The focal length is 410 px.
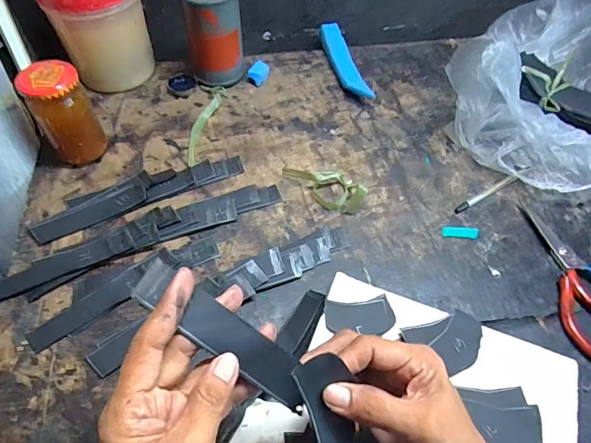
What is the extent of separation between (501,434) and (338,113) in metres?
0.41

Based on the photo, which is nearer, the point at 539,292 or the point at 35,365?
the point at 35,365

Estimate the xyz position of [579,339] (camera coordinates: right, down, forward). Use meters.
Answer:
(0.265, 0.110, 0.391)

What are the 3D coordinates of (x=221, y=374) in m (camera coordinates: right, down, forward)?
(-0.043, 0.087, 0.235)

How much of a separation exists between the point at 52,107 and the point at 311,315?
1.129 ft

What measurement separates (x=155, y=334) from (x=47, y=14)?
0.49 meters

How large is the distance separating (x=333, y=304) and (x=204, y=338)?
0.17 m

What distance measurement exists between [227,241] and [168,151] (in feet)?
0.52

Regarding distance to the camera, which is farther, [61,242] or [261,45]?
[261,45]

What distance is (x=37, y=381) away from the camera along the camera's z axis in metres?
0.36

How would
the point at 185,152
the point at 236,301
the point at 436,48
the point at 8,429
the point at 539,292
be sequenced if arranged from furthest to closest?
the point at 436,48
the point at 185,152
the point at 539,292
the point at 8,429
the point at 236,301

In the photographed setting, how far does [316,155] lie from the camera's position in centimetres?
52.8

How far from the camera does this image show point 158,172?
50.5cm

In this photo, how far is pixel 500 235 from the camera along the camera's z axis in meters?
0.47

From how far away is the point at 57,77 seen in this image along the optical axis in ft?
1.41

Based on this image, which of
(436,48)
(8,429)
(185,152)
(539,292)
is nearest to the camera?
(8,429)

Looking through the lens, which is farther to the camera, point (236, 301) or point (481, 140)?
point (481, 140)

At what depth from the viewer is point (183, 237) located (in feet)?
1.47

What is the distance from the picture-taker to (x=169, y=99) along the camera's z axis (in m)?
0.58

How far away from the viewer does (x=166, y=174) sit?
0.49 metres

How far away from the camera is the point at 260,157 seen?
1.716 feet

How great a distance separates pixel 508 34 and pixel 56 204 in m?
0.69

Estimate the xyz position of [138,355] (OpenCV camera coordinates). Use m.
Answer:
(-0.081, 0.069, 0.211)
